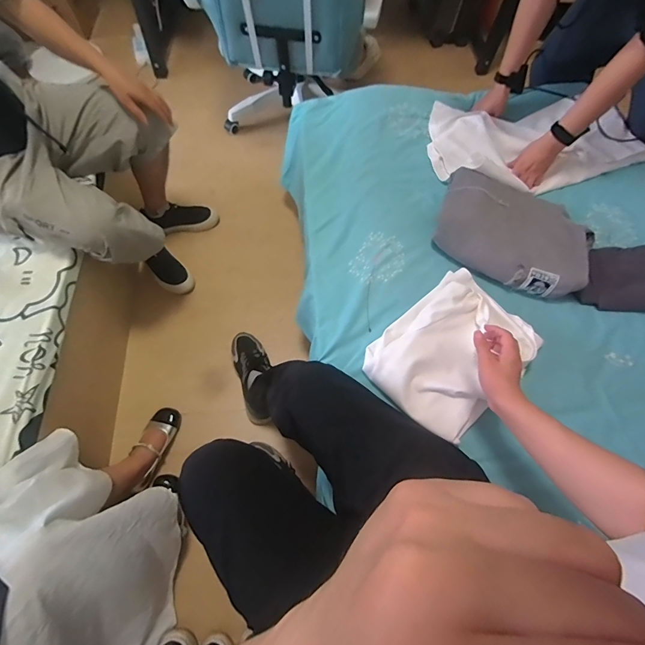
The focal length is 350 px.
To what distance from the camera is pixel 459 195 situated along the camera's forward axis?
0.819 meters

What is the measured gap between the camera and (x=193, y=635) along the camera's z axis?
2.839 ft

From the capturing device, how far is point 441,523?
4.05 inches

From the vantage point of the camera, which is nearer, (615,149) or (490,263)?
(490,263)

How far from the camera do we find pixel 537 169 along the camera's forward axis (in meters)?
1.009

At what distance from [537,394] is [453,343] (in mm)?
221

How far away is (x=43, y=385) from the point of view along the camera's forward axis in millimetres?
766

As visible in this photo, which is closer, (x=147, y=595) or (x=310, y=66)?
(x=147, y=595)

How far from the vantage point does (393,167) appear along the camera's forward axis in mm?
980

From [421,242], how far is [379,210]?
0.451 ft

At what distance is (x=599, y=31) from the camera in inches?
42.97

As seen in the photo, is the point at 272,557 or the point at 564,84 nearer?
the point at 272,557

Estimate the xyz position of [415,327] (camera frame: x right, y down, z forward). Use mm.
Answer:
(197, 10, 750)

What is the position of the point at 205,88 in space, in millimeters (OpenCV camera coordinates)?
(-622, -1239, 1881)

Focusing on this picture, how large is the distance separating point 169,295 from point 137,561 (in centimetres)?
81.6

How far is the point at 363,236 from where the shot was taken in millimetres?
901

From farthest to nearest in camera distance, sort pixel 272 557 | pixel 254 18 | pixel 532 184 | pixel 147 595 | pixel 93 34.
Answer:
pixel 93 34 → pixel 254 18 → pixel 532 184 → pixel 147 595 → pixel 272 557

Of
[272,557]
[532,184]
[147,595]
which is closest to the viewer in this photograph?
[272,557]

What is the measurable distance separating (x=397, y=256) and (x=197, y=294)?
2.522ft

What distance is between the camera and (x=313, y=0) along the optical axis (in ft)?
3.615

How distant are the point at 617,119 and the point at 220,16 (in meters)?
1.345

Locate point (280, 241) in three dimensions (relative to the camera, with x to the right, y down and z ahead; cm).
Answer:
(-16.2, -30.9, 135.9)

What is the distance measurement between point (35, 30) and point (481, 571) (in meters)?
1.311
